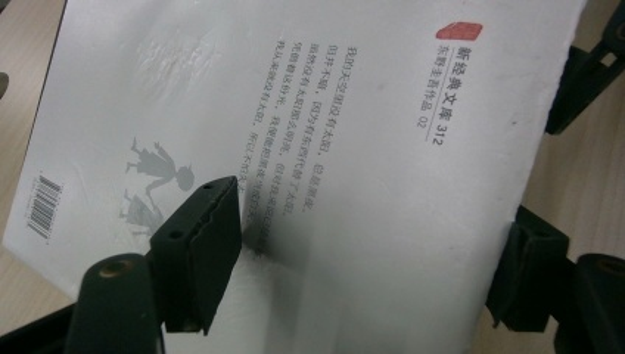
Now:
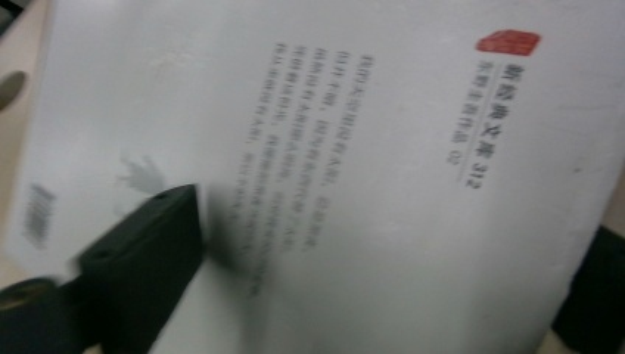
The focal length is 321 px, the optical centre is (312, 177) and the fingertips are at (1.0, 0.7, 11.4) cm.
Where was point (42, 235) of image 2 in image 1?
[48, 225]
